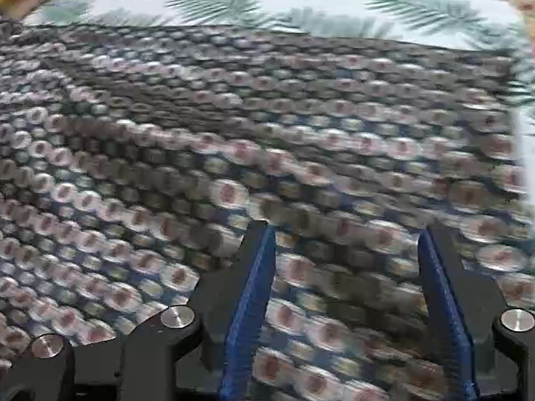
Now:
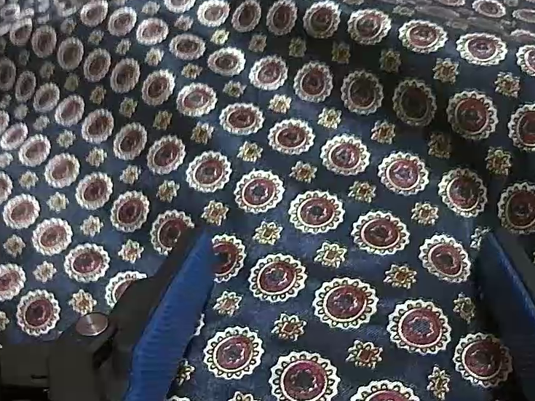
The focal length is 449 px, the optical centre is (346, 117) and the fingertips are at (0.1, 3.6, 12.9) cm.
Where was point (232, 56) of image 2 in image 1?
[63, 153]
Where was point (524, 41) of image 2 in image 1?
[231, 132]
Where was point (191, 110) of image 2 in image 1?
[40, 190]
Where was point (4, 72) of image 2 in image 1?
out of view
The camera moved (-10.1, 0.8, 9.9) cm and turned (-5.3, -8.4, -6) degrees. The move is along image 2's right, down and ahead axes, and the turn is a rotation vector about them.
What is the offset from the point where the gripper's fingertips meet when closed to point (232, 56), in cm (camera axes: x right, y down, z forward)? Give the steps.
In image 1: (63, 153)
Lens distortion: too large to triangulate
Depth ≈ 17.5 cm
Right of the camera ≈ -4.6 cm
Down from the camera ≈ -2.5 cm
Offset = (right, down, depth) - fingertips = (-4.6, -2.5, 17.5) - (0.1, 3.6, 12.9) = (-4.7, -6.1, 4.6) cm
Would closing now pinch that exact spot? no
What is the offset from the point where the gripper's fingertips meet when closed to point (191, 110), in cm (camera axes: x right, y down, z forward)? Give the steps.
In image 1: (40, 190)
Lens distortion: too large to triangulate
Depth ≈ 15.8 cm
Right of the camera ≈ -5.7 cm
Down from the camera ≈ -0.2 cm
Offset = (right, down, depth) - fingertips = (-5.7, -0.2, 15.8) - (0.1, 3.6, 12.9) = (-5.8, -3.8, 2.9) cm
Would closing now pinch that exact spot? no
